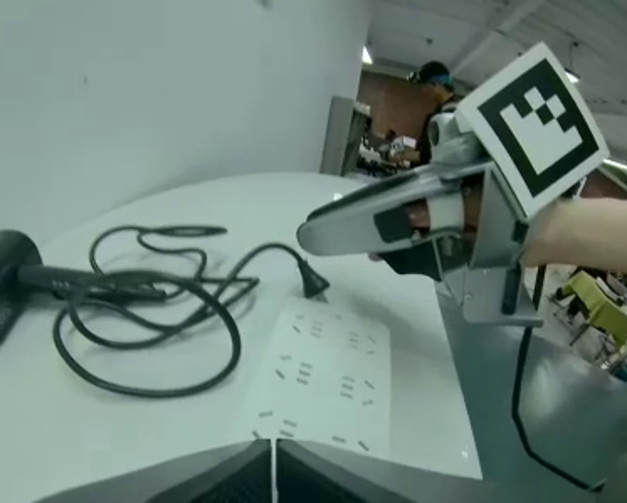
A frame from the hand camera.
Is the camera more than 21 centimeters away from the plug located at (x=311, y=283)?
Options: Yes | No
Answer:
Yes
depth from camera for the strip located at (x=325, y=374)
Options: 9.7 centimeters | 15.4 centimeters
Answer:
15.4 centimeters
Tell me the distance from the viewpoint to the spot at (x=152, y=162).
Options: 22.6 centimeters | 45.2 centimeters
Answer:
45.2 centimeters
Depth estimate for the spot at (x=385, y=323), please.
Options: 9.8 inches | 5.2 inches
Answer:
9.8 inches
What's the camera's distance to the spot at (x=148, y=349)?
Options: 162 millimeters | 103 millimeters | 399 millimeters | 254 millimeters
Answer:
162 millimeters
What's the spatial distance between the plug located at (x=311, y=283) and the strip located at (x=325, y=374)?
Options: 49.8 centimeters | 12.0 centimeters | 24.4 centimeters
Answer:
12.0 centimeters
